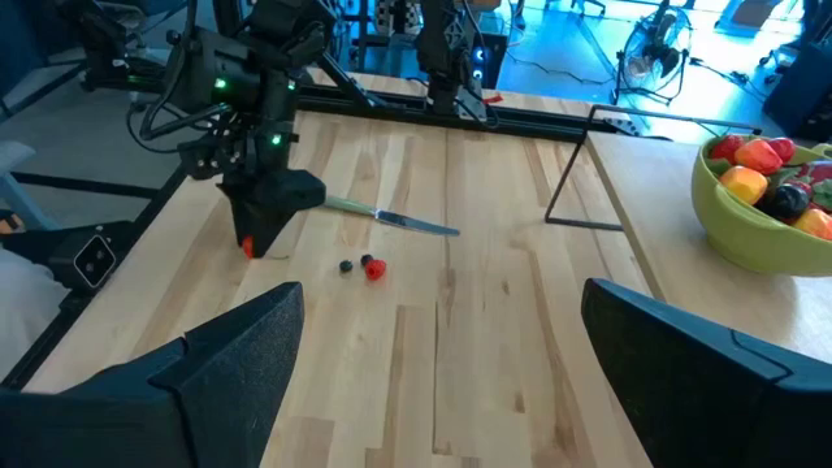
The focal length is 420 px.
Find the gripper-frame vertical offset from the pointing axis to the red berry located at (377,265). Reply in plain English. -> Move 15.3 centimetres down.
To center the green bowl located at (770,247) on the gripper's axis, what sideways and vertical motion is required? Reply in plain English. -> Go 24.2 centimetres right and 5.8 centimetres down.
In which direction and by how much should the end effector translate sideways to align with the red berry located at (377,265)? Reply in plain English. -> Looks like 5.3 centimetres left.
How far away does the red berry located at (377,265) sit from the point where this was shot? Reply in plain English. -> About 49.3 centimetres from the camera.
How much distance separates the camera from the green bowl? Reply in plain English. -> Somewhere near 29.7 centimetres.
